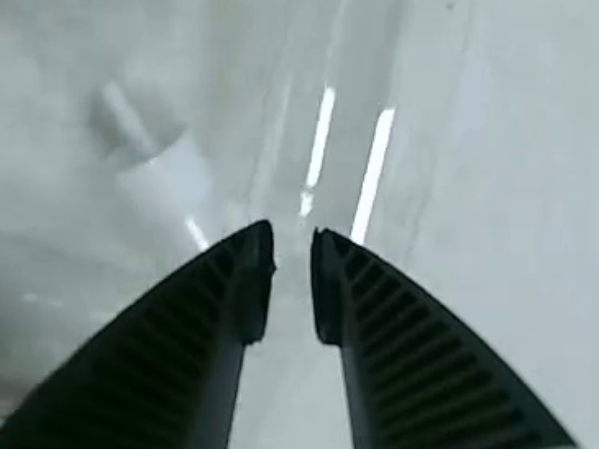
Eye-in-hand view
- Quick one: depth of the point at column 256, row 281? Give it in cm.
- approximately 12.9 cm
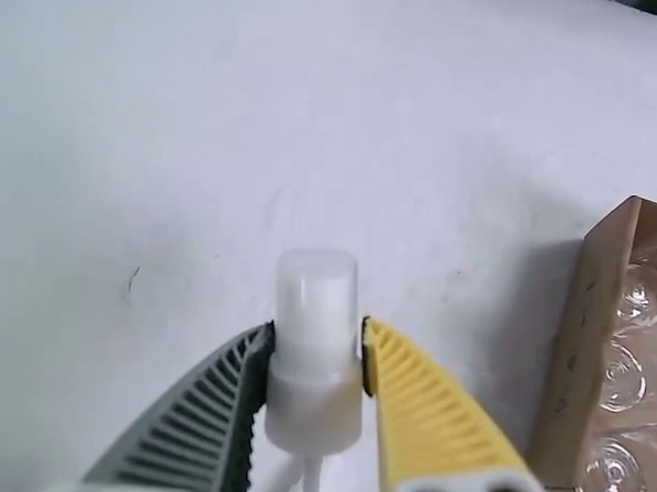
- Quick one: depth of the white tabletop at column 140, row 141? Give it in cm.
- approximately 30.6 cm
